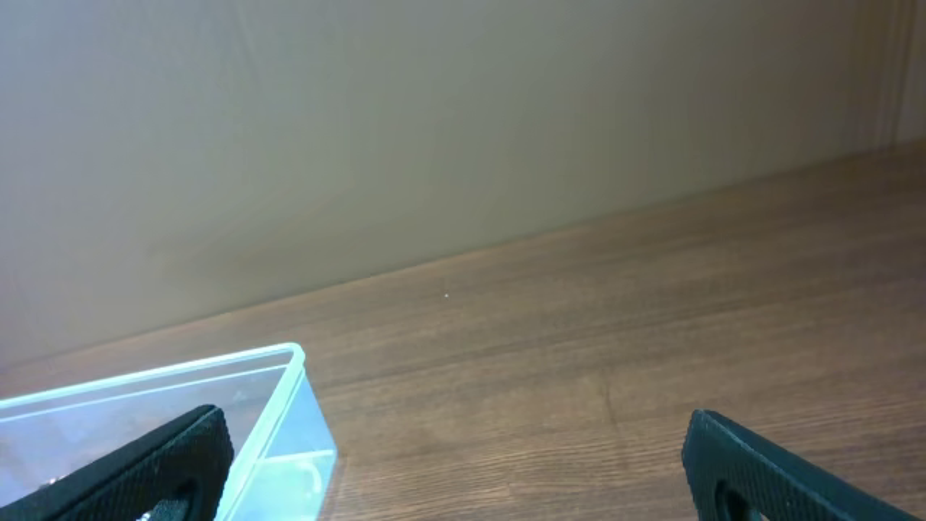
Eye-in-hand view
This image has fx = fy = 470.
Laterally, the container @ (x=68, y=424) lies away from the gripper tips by 307 millimetres left.
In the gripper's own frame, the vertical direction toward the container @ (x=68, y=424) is down.
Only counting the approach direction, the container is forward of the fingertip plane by 203 millimetres.
